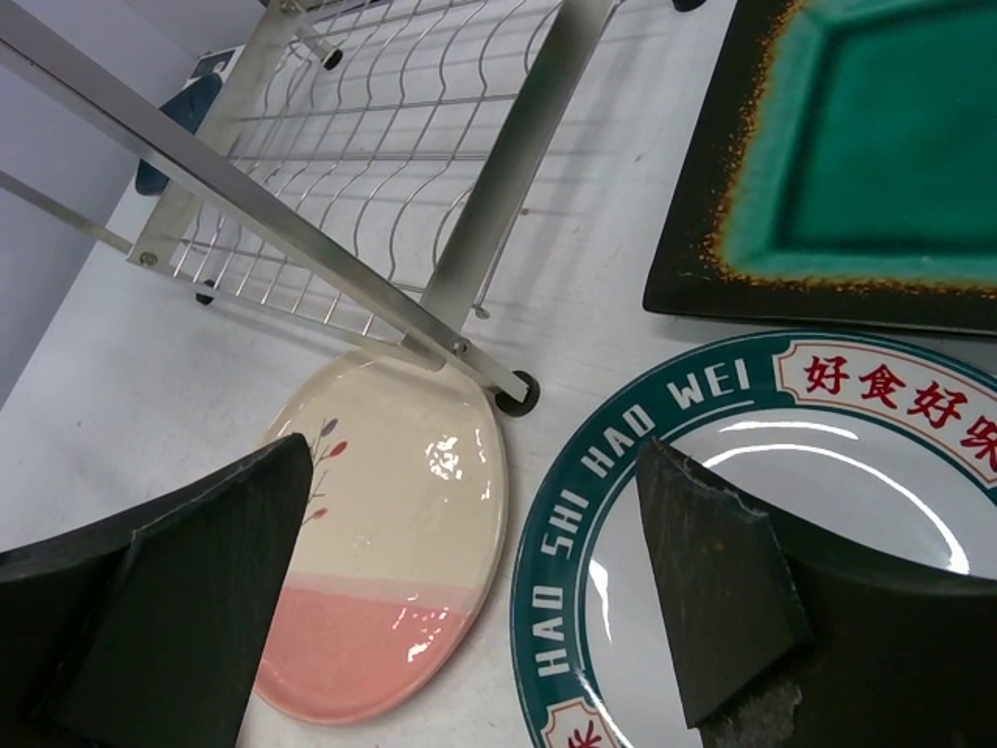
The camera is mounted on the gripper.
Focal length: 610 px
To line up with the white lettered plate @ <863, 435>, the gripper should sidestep right.
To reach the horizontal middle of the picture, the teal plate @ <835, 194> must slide left.
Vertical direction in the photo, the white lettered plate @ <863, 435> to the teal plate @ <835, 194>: up.
